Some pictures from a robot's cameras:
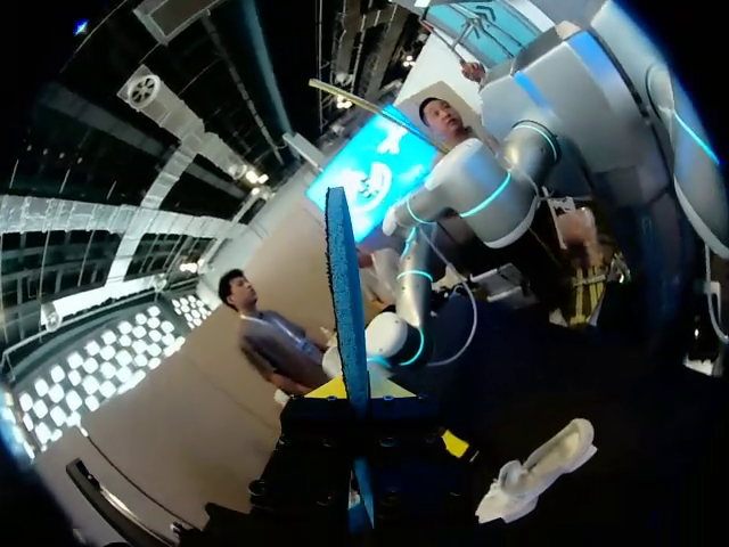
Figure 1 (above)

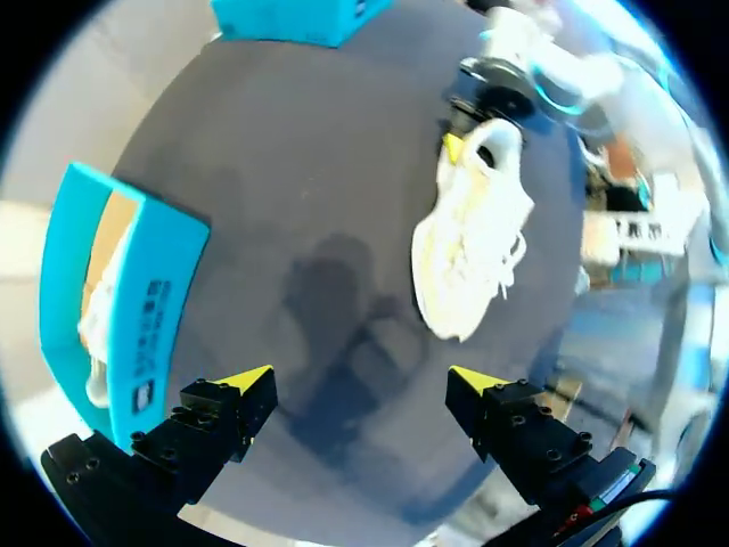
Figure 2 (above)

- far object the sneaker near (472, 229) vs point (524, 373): point (524, 373)
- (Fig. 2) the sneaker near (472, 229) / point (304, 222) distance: 0.7 feet
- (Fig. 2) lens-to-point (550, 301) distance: 1.1 feet
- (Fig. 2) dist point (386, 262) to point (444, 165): 0.6 feet
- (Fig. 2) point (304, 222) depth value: 1.0 feet
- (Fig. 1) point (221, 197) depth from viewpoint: 19.4 feet
